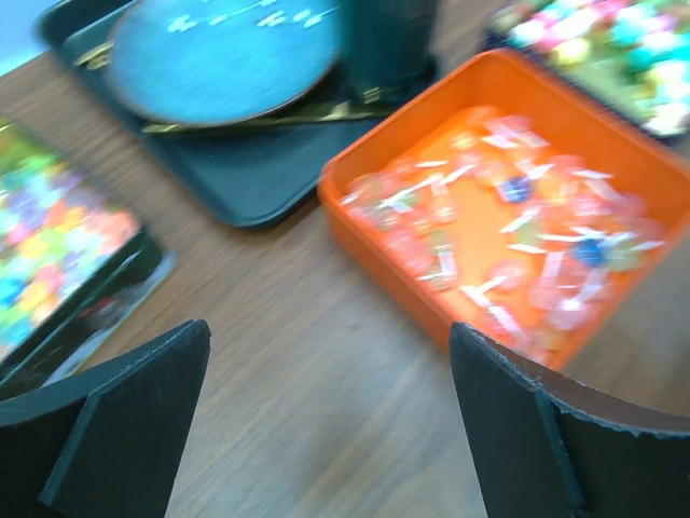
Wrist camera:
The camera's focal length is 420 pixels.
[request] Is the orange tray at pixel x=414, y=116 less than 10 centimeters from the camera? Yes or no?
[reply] no
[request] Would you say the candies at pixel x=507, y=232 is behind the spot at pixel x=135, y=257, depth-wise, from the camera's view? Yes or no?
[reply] yes
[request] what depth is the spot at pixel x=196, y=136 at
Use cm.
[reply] 35.9 centimeters.
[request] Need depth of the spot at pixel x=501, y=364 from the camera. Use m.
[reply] Close to 0.103 meters.
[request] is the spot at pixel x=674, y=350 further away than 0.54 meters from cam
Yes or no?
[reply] no
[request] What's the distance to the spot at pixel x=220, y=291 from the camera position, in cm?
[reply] Around 30.1 centimeters.
